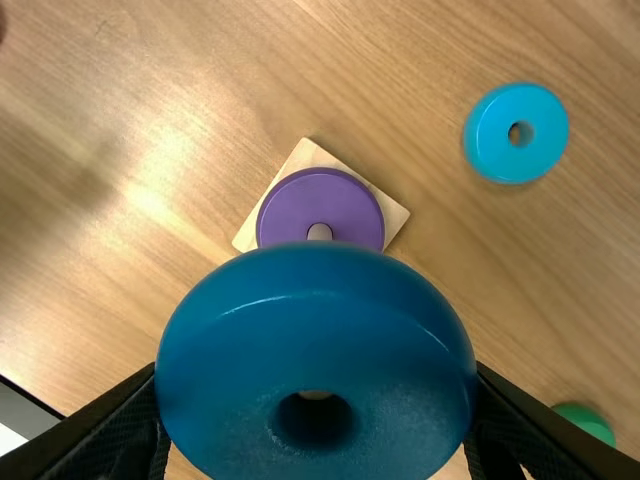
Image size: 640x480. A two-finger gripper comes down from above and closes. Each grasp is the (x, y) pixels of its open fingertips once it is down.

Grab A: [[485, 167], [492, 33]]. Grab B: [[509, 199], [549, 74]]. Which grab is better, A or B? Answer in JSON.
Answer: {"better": "B", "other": "finger_hits_object"}

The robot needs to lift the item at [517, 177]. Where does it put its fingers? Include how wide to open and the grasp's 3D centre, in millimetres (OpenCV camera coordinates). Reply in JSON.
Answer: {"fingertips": [[506, 68], [509, 197]], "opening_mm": 82, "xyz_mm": [126, -70, 250]}

